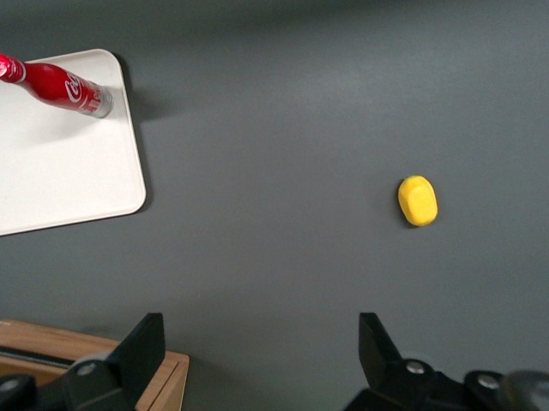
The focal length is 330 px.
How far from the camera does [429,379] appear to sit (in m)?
0.089

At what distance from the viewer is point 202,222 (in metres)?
0.554

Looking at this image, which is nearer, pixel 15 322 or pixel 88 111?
pixel 88 111

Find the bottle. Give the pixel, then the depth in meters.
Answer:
[63, 87], 0.426 meters

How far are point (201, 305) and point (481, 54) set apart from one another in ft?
2.040

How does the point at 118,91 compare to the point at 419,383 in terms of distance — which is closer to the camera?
the point at 419,383

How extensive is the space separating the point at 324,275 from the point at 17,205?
532 millimetres

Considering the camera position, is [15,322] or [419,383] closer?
[419,383]

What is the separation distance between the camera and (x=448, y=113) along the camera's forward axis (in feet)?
1.760

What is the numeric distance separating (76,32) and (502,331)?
0.874m

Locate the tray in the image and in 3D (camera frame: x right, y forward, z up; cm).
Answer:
(69, 170), at (-34.8, 54.7, 5.9)

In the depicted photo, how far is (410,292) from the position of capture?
56.4 centimetres

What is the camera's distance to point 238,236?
55.6 centimetres

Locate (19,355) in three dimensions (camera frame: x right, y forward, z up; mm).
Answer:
(-384, 486, -223)

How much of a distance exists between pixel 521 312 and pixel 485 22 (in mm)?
488

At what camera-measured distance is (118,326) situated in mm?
572

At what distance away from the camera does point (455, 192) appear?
0.548 metres

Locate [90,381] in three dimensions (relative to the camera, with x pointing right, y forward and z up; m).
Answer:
(-0.052, 0.090, -0.049)

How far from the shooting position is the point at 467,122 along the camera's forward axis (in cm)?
53.8
